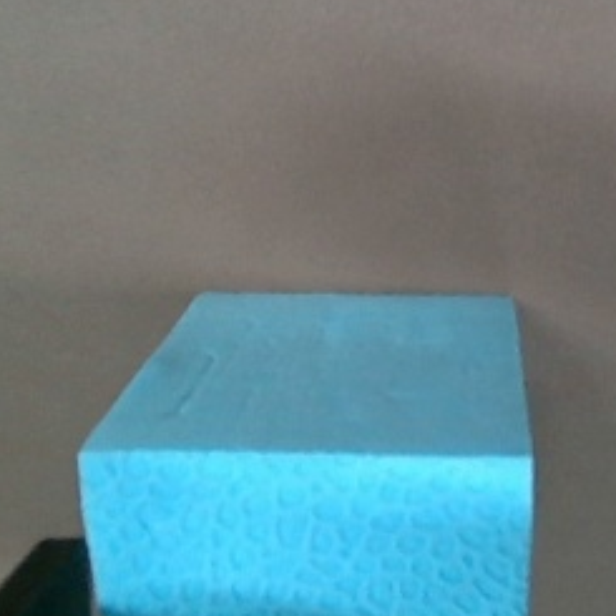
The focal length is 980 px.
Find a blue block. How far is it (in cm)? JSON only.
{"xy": [308, 481], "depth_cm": 12.5}
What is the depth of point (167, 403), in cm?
13.9
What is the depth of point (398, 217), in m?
0.180
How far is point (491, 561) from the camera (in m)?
0.126
